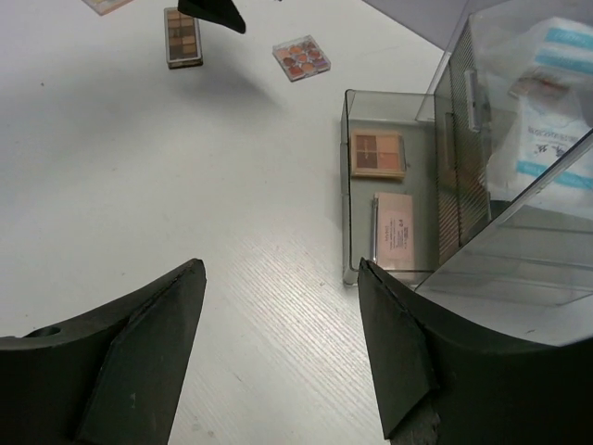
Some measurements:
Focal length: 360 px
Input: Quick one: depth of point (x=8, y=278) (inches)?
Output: Approximately 15.4 inches.
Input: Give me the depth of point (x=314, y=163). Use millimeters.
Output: Approximately 468 millimeters.
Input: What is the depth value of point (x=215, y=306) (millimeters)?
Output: Approximately 384 millimeters.
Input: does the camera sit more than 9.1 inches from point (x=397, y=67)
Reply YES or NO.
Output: YES.
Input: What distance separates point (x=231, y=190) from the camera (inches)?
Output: Approximately 17.6 inches.
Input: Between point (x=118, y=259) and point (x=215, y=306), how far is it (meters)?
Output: Approximately 0.125 meters.
